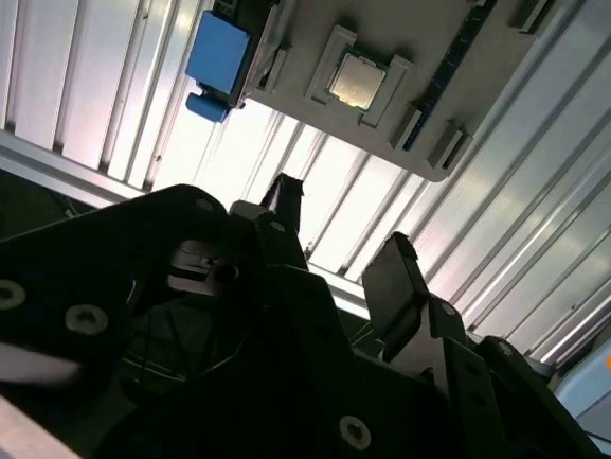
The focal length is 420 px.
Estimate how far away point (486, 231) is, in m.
0.394
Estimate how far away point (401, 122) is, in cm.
32.8
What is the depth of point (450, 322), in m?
0.119
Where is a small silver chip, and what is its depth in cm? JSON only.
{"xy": [358, 78], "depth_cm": 30.7}
